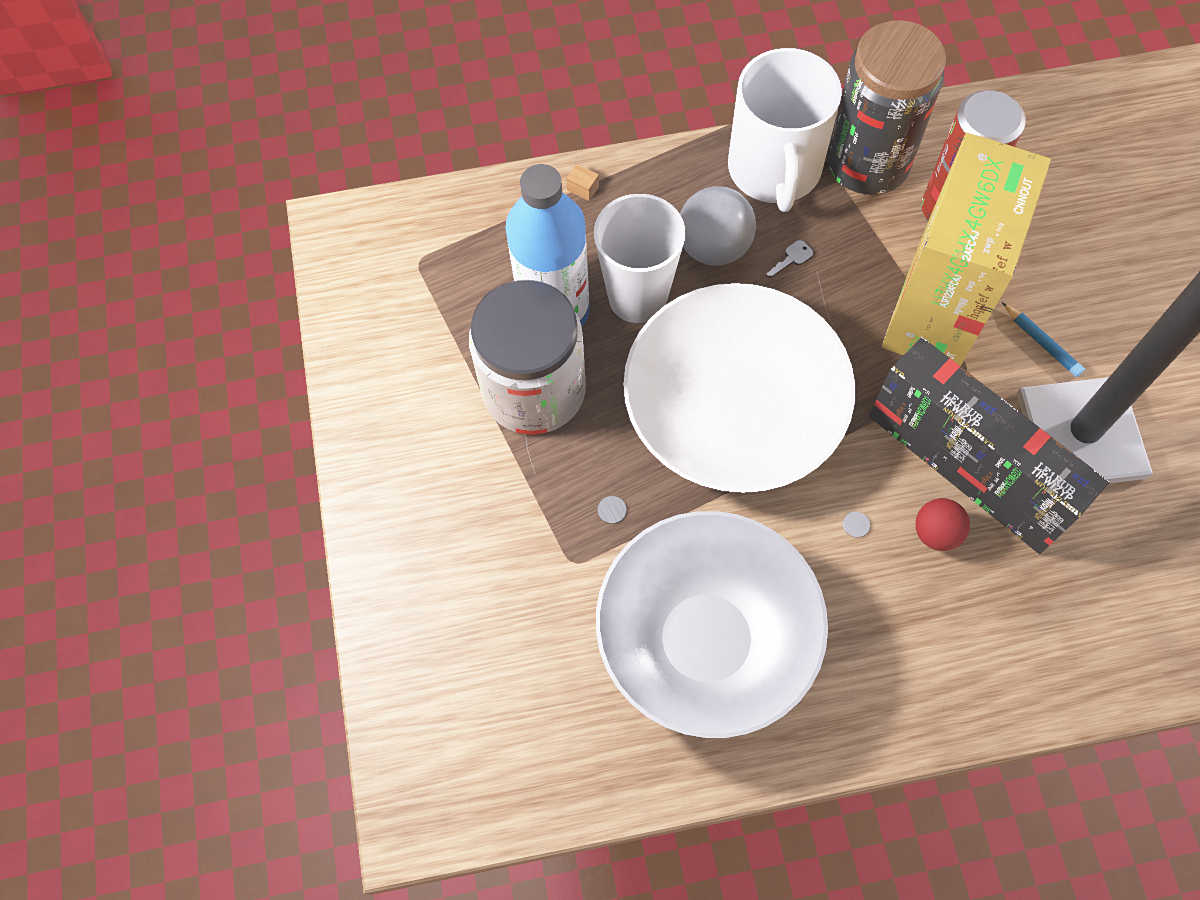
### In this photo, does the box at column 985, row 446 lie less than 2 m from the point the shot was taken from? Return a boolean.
True

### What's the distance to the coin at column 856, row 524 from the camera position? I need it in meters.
0.957

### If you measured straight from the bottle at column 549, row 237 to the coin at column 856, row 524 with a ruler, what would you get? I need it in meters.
0.331

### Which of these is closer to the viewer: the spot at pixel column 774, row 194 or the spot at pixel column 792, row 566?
spot at pixel column 792, row 566

